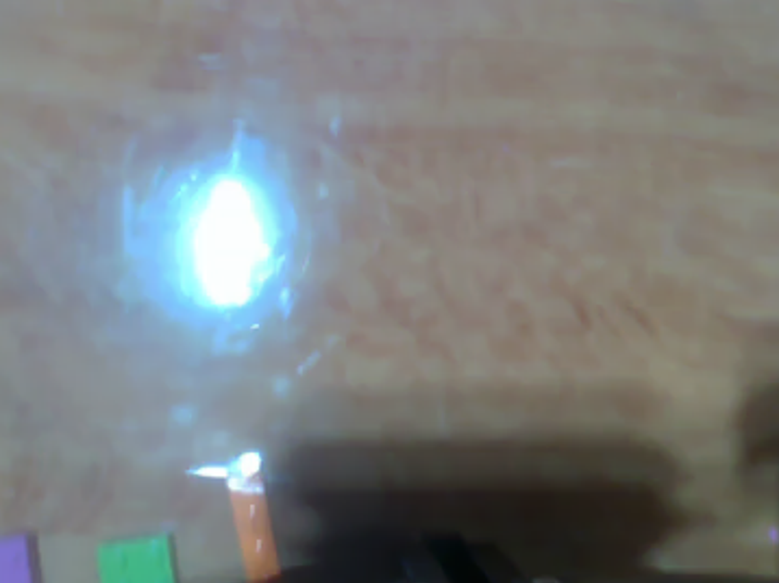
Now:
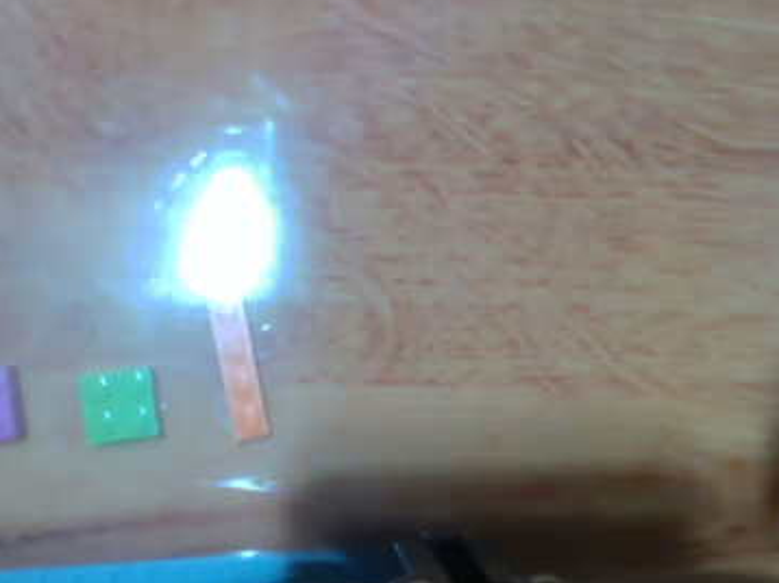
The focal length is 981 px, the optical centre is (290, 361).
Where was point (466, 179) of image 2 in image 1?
[478, 344]
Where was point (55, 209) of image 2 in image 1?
[72, 373]
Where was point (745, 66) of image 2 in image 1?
[751, 235]
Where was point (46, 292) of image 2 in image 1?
[64, 455]
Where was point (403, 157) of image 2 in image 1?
[417, 323]
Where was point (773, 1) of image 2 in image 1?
out of view
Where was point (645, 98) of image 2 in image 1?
[653, 266]
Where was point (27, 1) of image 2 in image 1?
[45, 166]
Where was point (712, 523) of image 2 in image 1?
out of view
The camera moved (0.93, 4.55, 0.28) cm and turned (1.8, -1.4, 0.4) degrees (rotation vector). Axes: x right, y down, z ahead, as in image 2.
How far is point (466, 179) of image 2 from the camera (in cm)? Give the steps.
Match in image 1: (478, 344)
Lens distortion: small
With the camera's turn undone = (478, 344) rotated by (-1.8, 1.4, -0.4) degrees = (503, 373)
Parallax in y = 373 - 179 = 194 px
Pixels from centre = 373 - 361 = 12 px
Depth = (focal length · move down - pixels from centre · move ahead) / parallax = (981 · 4.55 - 12 · 0.28) / 194 = (4463.55 - 3.36) / 194 = 4460.19 / 194 = 23.0 cm
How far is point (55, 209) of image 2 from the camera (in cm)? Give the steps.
Match in image 1: (72, 373)
Lens distortion: small
With the camera's turn undone = (72, 373) rotated by (-1.8, 1.4, -0.4) degrees = (97, 405)
Parallax in y = 405 - 209 = 196 px
Pixels from centre = 405 - 361 = 44 px
Depth = (focal length · move down - pixels from centre · move ahead) / parallax = (981 · 4.55 - 44 · 0.28) / 196 = (4463.55 - 12.32) / 196 = 4451.23 / 196 = 22.7 cm
